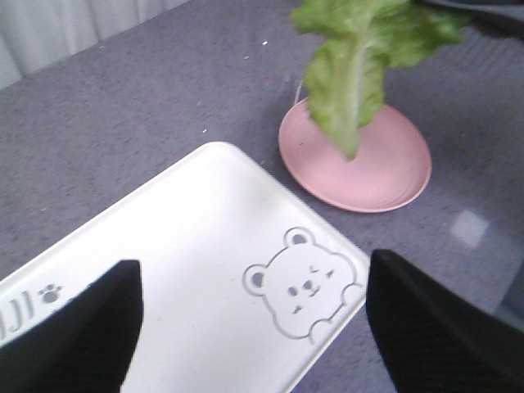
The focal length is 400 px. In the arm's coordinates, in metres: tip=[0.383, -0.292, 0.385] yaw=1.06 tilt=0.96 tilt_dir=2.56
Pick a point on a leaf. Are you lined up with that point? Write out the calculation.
Leaf: pixel (352, 74)
Where the gripper would land if lowered straight down: (210, 392)
Error right in the image ≈ 0.089 m
Error up in the image ≈ 0.195 m
Image right, in the arm's axes = (cos(yaw), sin(yaw)) = (cos(1.06), sin(1.06)) = (0.489, 0.872)
Image up, in the arm's axes = (-sin(yaw), cos(yaw)) = (-0.872, 0.489)
Move = error right × image right + error up × image up = 0.089 × (0.489, 0.872) + 0.195 × (-0.872, 0.489) = (-0.127, 0.173) m
New position = tip + move = (0.383, -0.292) + (-0.127, 0.173) = (0.256, -0.119) m
Distance to move = √((-0.127)² + 0.173²) = 0.215 m
Lined up (within 0.02 m)? 0.215 ≥ 0.02, so no
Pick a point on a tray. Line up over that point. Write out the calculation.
Tray: pixel (164, 255)
Where the gripper would land if lowered straight down: (210, 392)
Error right in the image ≈ -0.057 m
Error up in the image ≈ 0.132 m
Image right, in the arm's axes = (cos(yaw), sin(yaw)) = (cos(1.06), sin(1.06)) = (0.489, 0.872)
Image up, in the arm's axes = (-sin(yaw), cos(yaw)) = (-0.872, 0.489)
Move = error right × image right + error up × image up = -0.057 × (0.489, 0.872) + 0.132 × (-0.872, 0.489) = (-0.143, 0.015) m
New position = tip + move = (0.383, -0.292) + (-0.143, 0.015) = (0.240, -0.277) m
Distance to move = √((-0.143)² + 0.015²) = 0.144 m
Lined up before moving (within 0.02 m)? 0.144 ≥ 0.02, so no
